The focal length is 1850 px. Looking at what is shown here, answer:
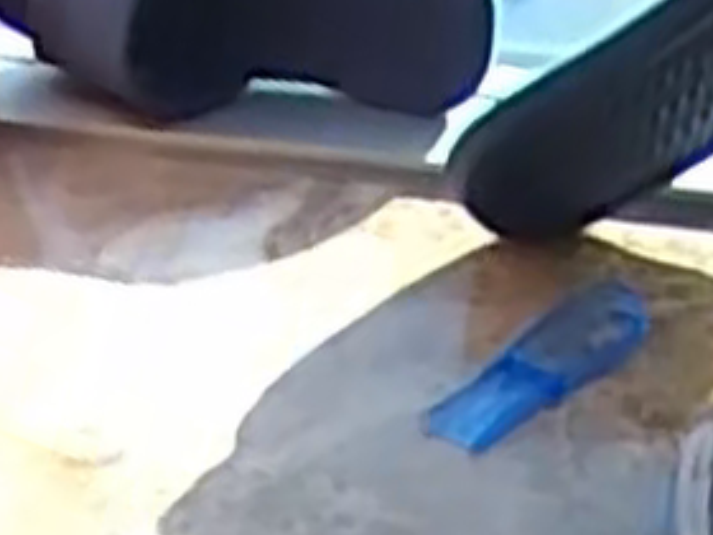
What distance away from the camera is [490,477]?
1.989ft

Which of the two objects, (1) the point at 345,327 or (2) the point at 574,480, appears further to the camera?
(1) the point at 345,327

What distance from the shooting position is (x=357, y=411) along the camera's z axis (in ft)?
2.11

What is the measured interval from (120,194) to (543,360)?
0.23 meters

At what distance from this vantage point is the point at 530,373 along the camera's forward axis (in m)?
0.64

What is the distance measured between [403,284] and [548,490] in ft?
0.47

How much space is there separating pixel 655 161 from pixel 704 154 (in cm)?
1.8

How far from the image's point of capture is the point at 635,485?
1.939ft

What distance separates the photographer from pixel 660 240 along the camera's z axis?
70.6 cm

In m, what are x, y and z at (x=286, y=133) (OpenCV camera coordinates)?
(-0.030, -0.057, 0.786)

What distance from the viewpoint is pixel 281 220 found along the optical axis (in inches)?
29.79

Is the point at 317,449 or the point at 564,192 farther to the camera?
the point at 564,192

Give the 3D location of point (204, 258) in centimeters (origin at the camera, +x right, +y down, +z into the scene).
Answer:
(-6.0, -0.4, 73.6)

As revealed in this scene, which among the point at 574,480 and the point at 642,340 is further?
the point at 642,340

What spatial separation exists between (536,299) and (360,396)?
8.4 cm

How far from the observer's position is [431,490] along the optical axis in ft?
1.98

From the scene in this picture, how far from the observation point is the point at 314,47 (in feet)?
2.67

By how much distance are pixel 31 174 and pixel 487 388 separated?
0.861 feet

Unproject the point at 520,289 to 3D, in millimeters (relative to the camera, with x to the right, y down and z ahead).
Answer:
(62, 8, 698)

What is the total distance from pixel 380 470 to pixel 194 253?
15.8cm

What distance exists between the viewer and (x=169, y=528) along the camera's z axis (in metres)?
0.60
